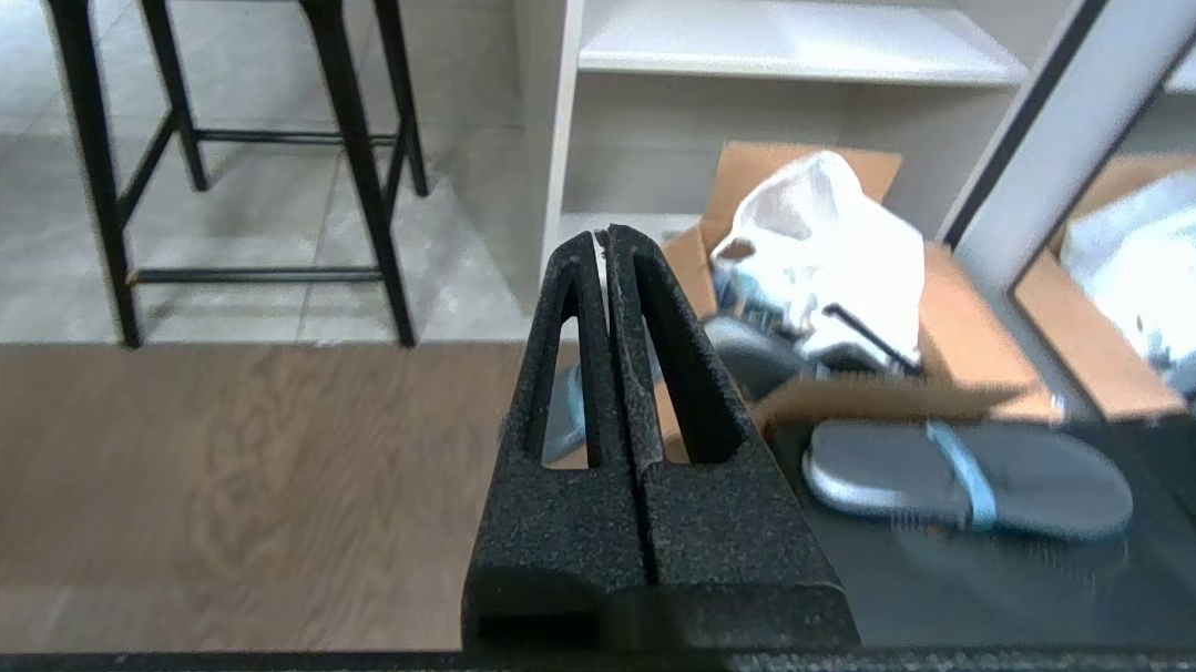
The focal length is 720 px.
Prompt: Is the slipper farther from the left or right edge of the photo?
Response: left

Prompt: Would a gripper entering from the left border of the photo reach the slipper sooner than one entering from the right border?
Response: no

